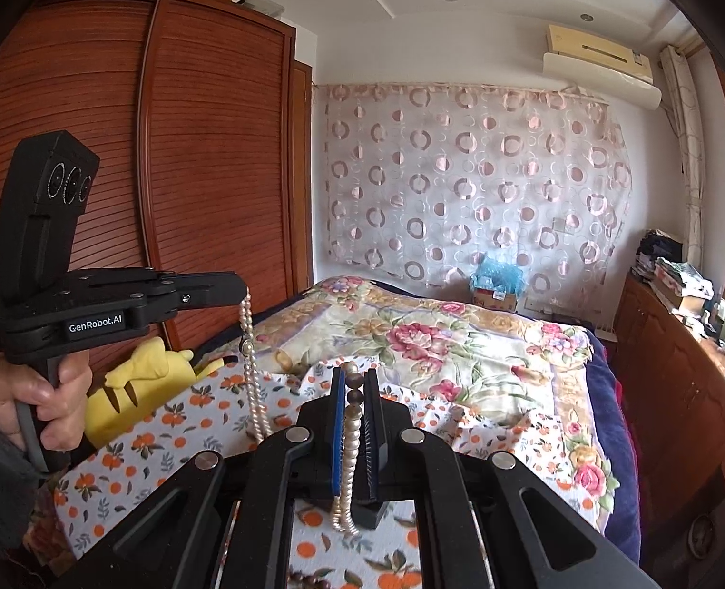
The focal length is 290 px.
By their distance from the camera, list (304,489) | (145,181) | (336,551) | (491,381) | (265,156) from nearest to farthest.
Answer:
(304,489) < (336,551) < (145,181) < (491,381) < (265,156)

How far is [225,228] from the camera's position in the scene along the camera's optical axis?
3.386ft

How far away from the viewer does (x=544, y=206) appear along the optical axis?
5.237 feet

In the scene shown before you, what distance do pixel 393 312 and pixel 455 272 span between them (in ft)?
2.93

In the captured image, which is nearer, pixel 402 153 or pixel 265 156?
pixel 265 156

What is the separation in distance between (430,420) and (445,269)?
1.49 m

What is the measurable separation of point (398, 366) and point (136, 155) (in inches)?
43.89

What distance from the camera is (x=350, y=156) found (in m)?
2.06

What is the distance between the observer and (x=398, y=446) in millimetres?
75

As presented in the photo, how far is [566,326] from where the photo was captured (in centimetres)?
116.4

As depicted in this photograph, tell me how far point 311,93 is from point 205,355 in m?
2.11

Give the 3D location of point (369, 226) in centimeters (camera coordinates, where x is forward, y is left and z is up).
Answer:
(220.3, -5.7, 52.2)

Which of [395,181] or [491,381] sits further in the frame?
[395,181]

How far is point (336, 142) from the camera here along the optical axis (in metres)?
2.05

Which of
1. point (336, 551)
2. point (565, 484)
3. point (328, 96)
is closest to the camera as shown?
point (336, 551)

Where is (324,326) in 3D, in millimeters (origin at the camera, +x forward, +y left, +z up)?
(1193, 157, -129)

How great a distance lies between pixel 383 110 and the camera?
1.82 m

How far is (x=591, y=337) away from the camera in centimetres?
106.1

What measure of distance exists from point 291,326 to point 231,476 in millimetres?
1094

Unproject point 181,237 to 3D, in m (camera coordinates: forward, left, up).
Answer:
(0.858, 0.617, 0.202)

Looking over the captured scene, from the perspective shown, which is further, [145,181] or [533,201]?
[533,201]

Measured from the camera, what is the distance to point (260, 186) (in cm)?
114.9

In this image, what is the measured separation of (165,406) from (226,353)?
1.668 feet
